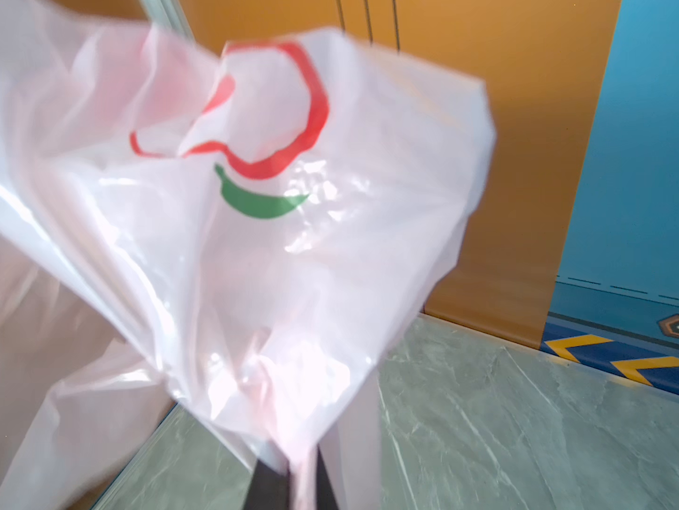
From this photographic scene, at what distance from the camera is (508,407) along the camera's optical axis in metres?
0.540

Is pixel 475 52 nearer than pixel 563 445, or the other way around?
pixel 475 52

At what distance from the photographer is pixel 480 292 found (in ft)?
2.049

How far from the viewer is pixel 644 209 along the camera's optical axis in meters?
0.418

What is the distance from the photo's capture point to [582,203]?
0.444 m

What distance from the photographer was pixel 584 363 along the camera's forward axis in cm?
56.7

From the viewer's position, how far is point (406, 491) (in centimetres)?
48.3

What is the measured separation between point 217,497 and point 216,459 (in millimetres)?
57

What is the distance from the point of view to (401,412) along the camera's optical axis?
56.0 centimetres

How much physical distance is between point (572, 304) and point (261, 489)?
0.609m

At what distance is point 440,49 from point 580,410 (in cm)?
51.4

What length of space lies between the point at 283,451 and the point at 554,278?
0.565 metres

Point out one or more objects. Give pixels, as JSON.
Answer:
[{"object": "plastic bag", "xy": [245, 245]}]

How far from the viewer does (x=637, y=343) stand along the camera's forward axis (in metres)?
0.538

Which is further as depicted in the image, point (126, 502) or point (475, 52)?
point (126, 502)

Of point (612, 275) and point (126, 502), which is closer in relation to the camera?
point (612, 275)

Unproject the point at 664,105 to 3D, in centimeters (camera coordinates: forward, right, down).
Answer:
(35.2, 30.8, -13.5)

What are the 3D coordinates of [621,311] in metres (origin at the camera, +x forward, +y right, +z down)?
(0.516, 0.395, 0.074)
